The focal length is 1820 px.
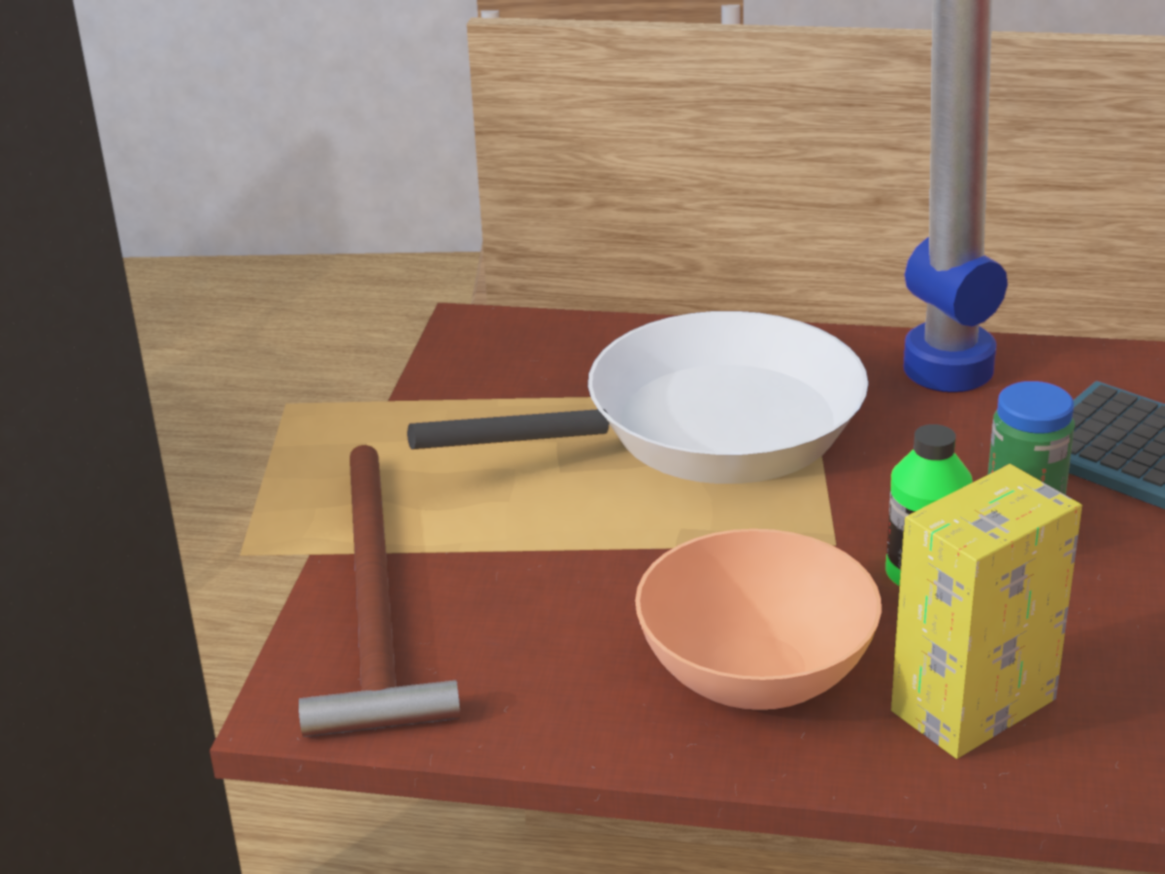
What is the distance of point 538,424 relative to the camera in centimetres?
151.0

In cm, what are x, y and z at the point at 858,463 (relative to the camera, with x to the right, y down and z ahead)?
(23.3, 2.3, 153.7)

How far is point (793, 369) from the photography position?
1651 mm

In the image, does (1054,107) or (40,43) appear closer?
(40,43)

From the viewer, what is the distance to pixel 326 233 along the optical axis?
3981mm

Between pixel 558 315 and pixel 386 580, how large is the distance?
1.513ft

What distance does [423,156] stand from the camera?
3874 mm

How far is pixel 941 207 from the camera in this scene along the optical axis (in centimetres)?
154.8

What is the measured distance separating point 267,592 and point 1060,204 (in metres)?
1.569

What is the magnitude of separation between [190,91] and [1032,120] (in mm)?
2382

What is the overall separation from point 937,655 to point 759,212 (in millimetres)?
837

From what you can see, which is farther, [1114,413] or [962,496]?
[1114,413]

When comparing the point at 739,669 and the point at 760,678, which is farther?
the point at 739,669

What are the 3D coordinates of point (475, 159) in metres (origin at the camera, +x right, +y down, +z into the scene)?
(-0.228, -0.589, 3.873)

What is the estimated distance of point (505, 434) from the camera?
1499 millimetres

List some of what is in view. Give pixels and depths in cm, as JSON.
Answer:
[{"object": "hammer", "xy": [375, 632], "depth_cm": 132.8}, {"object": "box", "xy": [983, 608], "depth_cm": 117.0}]

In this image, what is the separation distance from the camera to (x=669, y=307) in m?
2.032

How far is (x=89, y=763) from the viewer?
1858 millimetres
